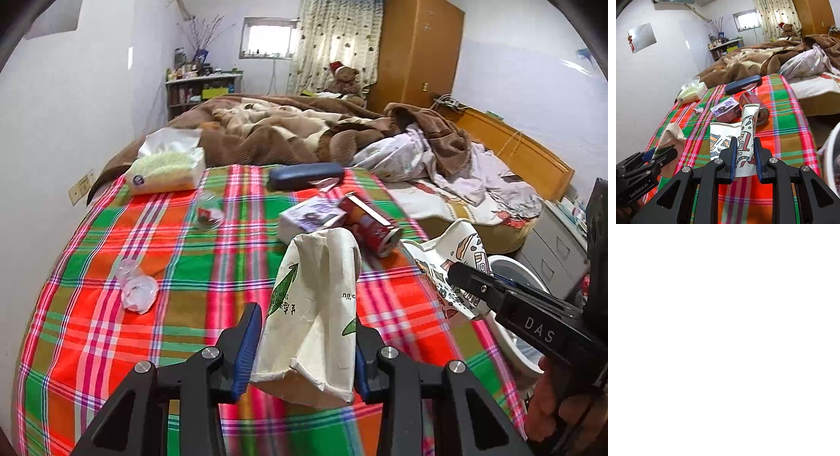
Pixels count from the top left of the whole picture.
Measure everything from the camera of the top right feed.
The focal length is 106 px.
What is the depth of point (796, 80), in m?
0.54
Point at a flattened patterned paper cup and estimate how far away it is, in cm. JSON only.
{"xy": [746, 134], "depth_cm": 10.0}
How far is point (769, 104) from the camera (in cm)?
28.7
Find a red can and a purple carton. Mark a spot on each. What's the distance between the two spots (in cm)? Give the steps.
Red can: at (750, 98), depth ~ 24.5 cm
Purple carton: at (725, 110), depth ~ 26.1 cm
Gap across the image ~ 6.6 cm
Depth gap = 26.1 - 24.5 = 1.6 cm
Straight-line distance = sqrt(gap across the image**2 + depth gap**2) = sqrt(6.6**2 + 1.6**2) = 6.8 cm
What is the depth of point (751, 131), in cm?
10.1
